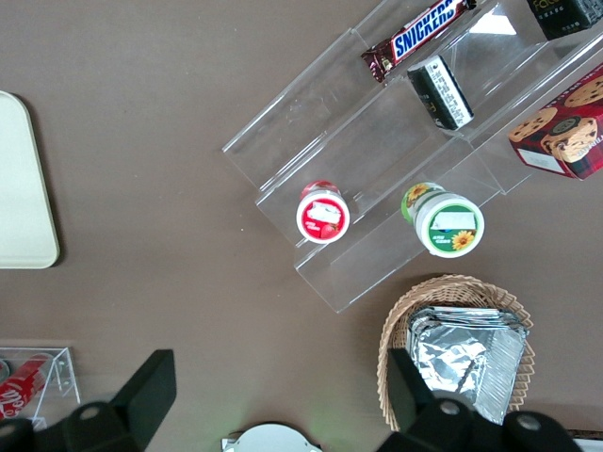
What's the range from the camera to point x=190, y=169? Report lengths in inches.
21.0 in
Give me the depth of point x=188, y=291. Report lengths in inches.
23.3 in
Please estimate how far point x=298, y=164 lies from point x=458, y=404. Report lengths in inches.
18.0 in
